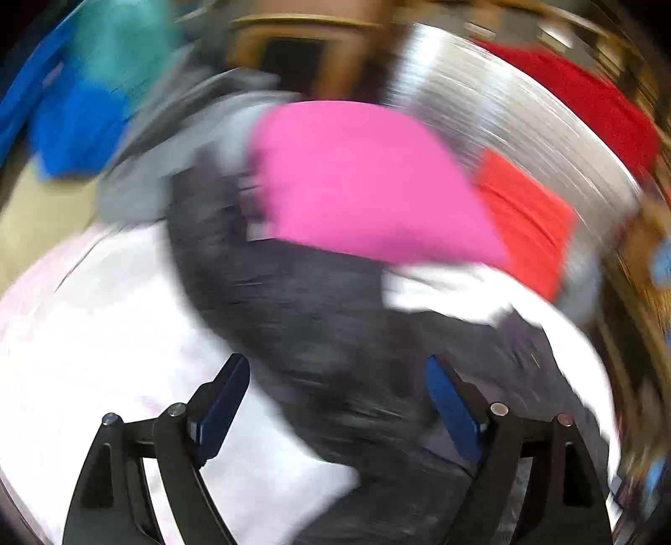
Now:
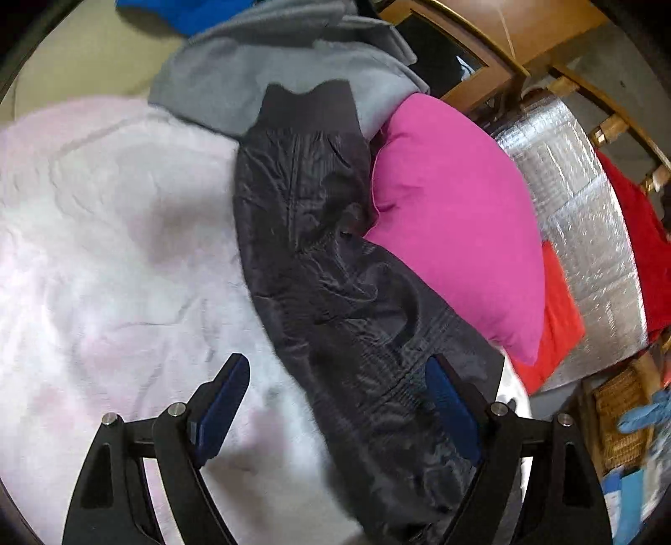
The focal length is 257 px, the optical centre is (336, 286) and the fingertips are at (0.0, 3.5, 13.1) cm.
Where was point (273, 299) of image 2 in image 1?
[214, 310]
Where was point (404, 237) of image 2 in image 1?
[301, 224]
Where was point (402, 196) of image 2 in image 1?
[285, 194]
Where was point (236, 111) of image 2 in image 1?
[156, 203]
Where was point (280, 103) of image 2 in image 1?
[176, 182]
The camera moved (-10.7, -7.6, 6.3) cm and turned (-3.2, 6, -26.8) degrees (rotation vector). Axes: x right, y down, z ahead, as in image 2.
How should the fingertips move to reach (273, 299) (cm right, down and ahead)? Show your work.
Match in image 1: (214, 310)
Lens distortion: too large to triangulate
Depth by eye ~ 17.0 cm
Right of the camera = (x - centre x) * depth / focal length = (273 - 336) * 17.0 / 257 = -4.2 cm
Down from the camera = (y - centre y) * depth / focal length = (299 - 286) * 17.0 / 257 = 0.9 cm
Offset = (right, down, depth) - fingertips = (-4.2, 0.9, 17.0) - (0.0, 3.5, 13.1) = (-4.2, -2.6, 3.9) cm
Between the fingers? no
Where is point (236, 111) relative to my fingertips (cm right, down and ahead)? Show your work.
Match in image 1: (156, 203)
Lens distortion: too large to triangulate
Depth by eye ~ 18.5 cm
Right of the camera ~ -9.3 cm
Down from the camera ~ -16.3 cm
Offset = (right, down, depth) - fingertips = (-9.3, -16.3, 18.5) - (0.0, 3.5, 13.1) = (-9.3, -19.8, 5.4) cm
Between the fingers? no
